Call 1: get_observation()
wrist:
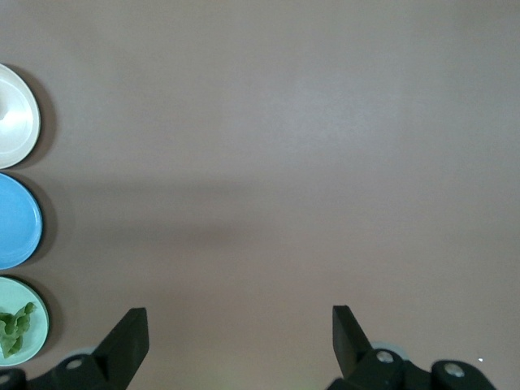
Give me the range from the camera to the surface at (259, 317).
About 0.655 m
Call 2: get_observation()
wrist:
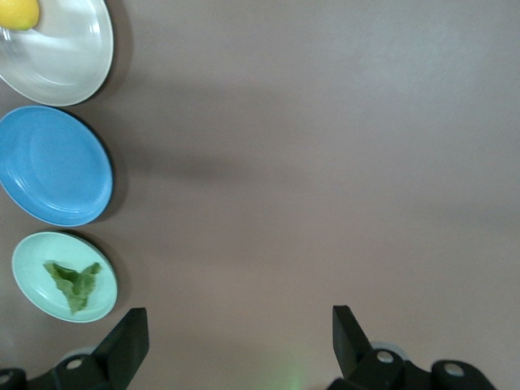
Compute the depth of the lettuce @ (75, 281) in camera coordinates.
About 0.568 m
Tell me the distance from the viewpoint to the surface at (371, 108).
About 0.430 m
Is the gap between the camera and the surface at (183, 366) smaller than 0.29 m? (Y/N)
N
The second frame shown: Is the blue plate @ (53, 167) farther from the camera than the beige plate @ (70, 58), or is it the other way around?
The blue plate
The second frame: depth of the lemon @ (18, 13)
About 0.395 m
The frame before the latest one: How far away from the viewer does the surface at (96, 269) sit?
About 0.644 m
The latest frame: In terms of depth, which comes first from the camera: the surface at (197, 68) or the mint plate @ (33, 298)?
The surface at (197, 68)
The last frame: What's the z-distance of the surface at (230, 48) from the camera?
About 0.423 m
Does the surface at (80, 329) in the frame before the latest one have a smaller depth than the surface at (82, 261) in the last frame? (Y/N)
N
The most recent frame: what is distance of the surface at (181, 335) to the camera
About 0.620 m
